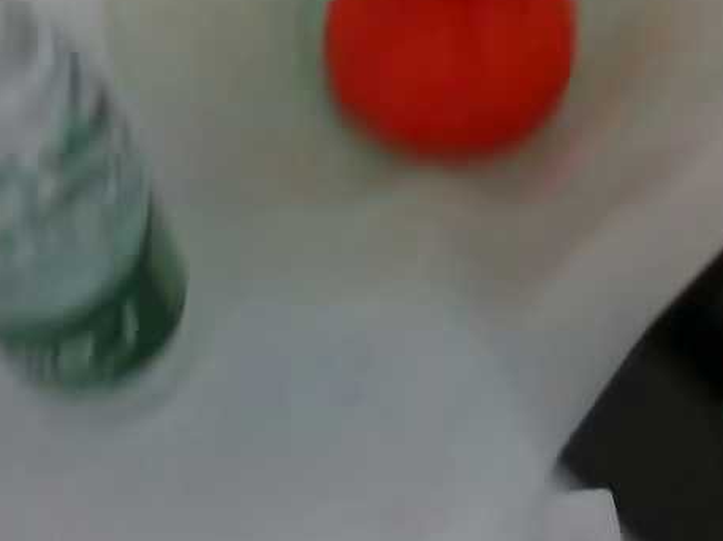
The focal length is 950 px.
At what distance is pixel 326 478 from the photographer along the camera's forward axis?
31.5 cm

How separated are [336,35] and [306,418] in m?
0.130

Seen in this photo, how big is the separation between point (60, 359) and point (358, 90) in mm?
129

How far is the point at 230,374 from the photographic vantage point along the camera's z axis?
33.0 cm

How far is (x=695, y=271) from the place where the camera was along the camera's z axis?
34.5cm

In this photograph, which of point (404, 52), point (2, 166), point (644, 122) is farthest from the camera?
point (644, 122)

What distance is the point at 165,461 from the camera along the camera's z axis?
0.318 meters

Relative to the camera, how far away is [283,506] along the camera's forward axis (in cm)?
31.2

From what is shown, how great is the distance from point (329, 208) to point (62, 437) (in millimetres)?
123

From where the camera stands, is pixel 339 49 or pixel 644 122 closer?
pixel 339 49

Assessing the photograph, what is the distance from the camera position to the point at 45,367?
28.3 centimetres

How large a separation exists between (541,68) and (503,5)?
0.026 m

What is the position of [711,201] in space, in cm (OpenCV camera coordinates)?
(12.8, -2.5, 35.4)

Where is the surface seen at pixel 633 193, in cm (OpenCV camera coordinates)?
(10.0, -2.8, 35.6)

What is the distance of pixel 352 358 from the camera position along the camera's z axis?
13.06 inches

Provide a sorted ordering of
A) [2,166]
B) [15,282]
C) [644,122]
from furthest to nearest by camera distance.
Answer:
[644,122]
[15,282]
[2,166]

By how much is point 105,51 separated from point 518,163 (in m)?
0.168

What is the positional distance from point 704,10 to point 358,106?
157 millimetres

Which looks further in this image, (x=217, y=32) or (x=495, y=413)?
(x=217, y=32)

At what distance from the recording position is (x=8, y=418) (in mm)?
324

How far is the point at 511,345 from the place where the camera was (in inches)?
13.12

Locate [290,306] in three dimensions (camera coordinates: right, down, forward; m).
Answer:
(-0.025, 0.013, 0.340)

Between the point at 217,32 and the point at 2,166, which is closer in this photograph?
the point at 2,166
